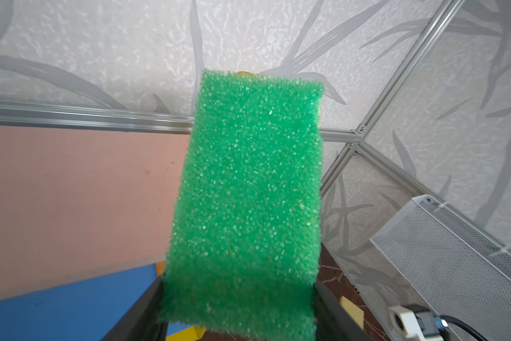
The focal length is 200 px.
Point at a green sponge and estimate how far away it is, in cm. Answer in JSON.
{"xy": [242, 264], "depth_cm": 7.9}
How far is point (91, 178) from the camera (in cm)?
22.5
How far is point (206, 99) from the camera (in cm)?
9.9
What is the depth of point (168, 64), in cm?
37.0
